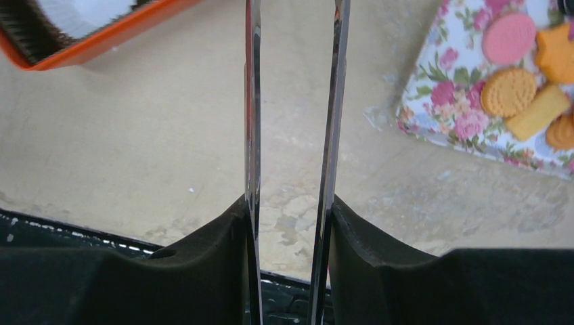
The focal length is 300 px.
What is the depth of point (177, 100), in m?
0.30
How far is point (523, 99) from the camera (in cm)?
28.6
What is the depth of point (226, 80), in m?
0.29
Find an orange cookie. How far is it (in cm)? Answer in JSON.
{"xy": [509, 91], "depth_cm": 28.4}
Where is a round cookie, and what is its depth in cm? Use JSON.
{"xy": [509, 37], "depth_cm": 27.0}
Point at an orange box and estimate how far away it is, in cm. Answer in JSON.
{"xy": [80, 49], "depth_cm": 22.9}
